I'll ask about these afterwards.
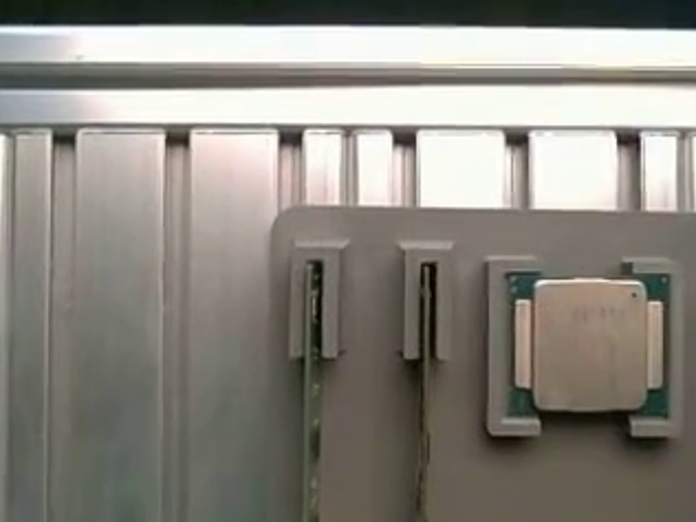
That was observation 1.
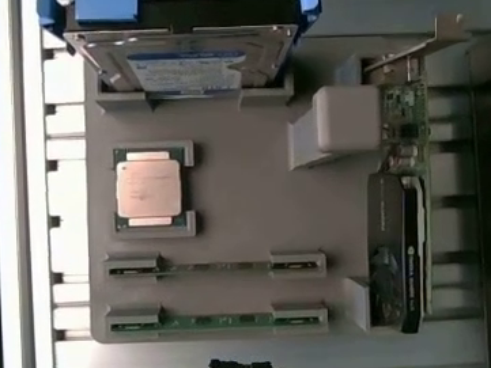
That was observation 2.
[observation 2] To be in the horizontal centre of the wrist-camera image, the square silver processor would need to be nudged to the right.
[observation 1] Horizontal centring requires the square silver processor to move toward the left.
